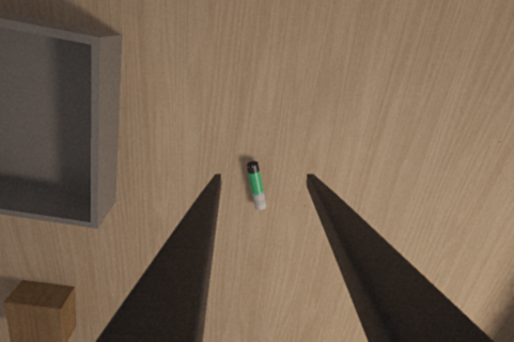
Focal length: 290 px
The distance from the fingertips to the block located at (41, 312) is 29.5cm.
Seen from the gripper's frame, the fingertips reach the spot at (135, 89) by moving 9.3cm left, 1.8cm up and 11.3cm forward.
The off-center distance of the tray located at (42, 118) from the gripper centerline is 16.9cm left.
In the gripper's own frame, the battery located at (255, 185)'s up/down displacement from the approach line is 6.3cm down.
